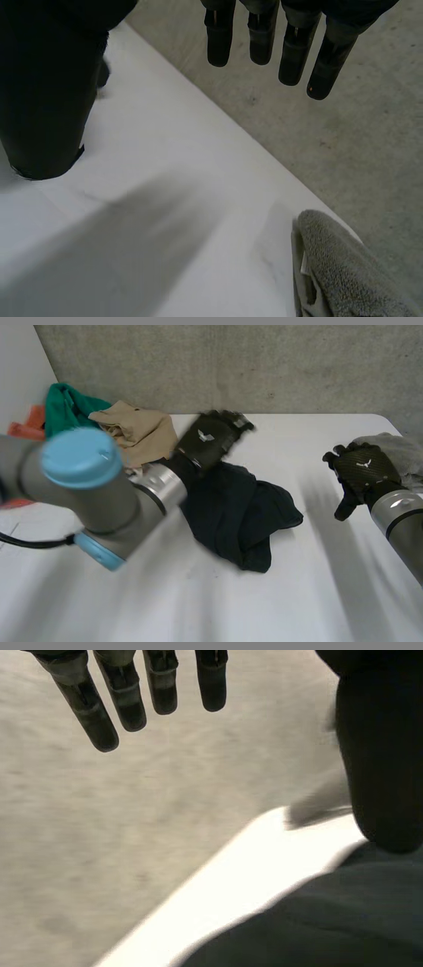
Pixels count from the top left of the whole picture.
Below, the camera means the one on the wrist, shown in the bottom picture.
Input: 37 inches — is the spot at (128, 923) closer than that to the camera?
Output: Yes
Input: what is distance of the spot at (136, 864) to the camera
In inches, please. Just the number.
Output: 25.7
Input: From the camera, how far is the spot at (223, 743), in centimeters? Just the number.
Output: 91.7
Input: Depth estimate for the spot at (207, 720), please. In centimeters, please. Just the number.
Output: 90.2
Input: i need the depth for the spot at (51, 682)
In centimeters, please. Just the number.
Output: 63.5
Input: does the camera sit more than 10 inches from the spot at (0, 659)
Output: Yes
